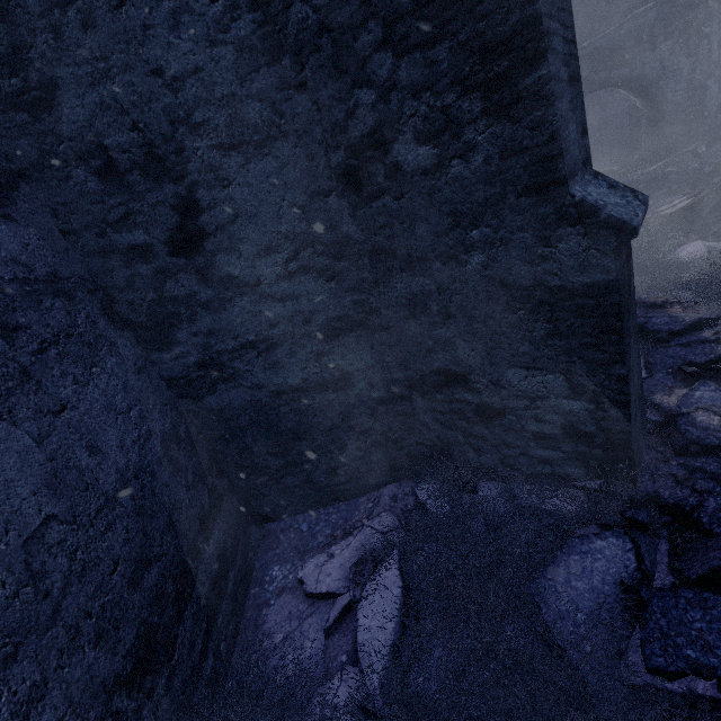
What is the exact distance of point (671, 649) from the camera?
1.66m

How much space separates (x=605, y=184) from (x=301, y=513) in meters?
3.81

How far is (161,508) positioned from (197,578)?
621mm

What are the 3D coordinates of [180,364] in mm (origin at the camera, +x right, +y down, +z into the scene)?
(-1559, 34, 3127)

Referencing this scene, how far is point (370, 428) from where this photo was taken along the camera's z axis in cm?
345

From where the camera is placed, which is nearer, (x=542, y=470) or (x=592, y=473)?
(x=592, y=473)

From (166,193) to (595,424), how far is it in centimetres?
334

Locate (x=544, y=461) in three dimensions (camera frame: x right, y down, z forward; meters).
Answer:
(1.40, 0.77, 2.74)

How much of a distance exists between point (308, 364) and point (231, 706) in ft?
7.63

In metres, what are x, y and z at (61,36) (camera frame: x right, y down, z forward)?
(-1.82, -1.98, 2.20)

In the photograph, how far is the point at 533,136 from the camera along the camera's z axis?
5.77 feet

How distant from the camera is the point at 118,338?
9.29ft

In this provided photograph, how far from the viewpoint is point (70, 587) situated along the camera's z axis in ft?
6.19

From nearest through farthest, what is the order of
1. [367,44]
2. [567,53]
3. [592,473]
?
[567,53] → [367,44] → [592,473]

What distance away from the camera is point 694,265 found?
15.5ft

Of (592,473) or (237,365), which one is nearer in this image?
(592,473)

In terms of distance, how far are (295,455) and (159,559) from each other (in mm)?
1385

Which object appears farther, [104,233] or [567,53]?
[104,233]

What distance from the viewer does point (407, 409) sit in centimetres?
334

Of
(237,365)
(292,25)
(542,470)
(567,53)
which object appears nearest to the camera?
(567,53)

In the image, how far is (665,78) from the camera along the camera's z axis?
33.7 ft

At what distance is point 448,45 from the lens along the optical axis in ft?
5.76

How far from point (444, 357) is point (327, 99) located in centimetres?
187
